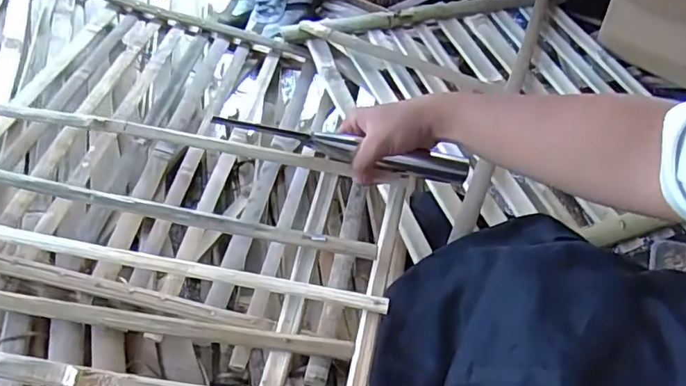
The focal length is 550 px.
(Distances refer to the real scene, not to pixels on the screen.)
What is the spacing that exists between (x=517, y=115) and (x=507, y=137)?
0.069 ft

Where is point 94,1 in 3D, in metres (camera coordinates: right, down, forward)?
(-0.375, -0.287, 0.841)

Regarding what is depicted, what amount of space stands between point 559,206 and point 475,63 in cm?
31.1

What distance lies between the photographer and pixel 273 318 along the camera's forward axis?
533 mm

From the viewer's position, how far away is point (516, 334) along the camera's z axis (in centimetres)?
42.3

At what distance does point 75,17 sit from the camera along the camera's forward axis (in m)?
0.822

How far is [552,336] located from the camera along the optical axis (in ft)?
1.349

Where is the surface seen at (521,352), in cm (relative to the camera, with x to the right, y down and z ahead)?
(13.6, 12.2, 41.1)

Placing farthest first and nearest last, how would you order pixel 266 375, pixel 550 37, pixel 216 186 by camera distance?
pixel 550 37 > pixel 216 186 > pixel 266 375

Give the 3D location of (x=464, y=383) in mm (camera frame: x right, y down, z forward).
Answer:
(97, 152, 429)

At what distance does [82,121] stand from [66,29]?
29.6cm

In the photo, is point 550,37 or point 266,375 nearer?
point 266,375

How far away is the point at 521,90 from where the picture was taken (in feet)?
2.663

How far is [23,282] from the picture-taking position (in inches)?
20.13

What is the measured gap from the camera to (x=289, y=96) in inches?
37.00

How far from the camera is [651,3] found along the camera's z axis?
79.7 centimetres

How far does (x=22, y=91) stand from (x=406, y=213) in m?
0.513

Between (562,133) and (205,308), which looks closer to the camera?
(562,133)

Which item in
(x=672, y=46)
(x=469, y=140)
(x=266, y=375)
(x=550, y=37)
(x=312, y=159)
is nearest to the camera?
(x=266, y=375)

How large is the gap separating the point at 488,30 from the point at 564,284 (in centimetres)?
58.3

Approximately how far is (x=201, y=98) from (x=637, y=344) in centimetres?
67.7

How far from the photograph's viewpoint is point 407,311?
0.511 metres

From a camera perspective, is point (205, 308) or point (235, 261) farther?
point (235, 261)
